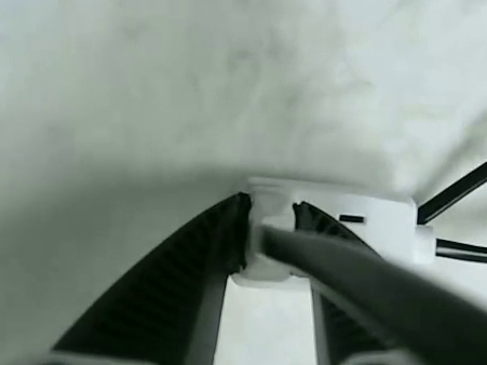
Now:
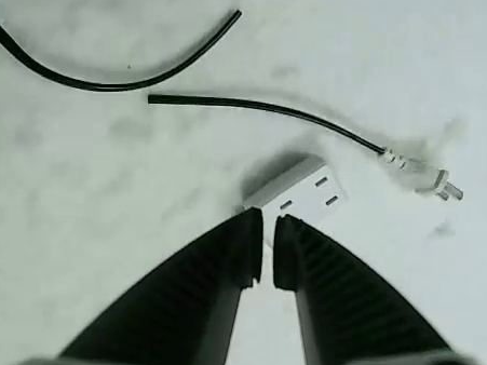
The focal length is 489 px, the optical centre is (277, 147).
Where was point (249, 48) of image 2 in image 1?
out of view
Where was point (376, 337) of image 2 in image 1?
on the gripper
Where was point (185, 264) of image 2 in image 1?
on the gripper
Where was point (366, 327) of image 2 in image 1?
on the gripper
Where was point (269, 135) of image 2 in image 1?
out of view
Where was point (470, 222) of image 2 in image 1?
out of view
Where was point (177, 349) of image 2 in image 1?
on the gripper
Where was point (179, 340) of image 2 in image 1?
on the gripper
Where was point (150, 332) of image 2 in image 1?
on the gripper
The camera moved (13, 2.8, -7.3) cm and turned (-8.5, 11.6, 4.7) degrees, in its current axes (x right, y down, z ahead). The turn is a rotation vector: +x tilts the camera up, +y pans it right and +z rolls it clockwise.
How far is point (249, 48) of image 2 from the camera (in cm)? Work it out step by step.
Match in image 1: out of view, so can't triangulate
Estimated depth ≈ 25.4 cm
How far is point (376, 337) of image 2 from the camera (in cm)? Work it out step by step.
Match in image 1: it moves with the camera, so can't triangulate
Estimated depth ≈ 8.6 cm
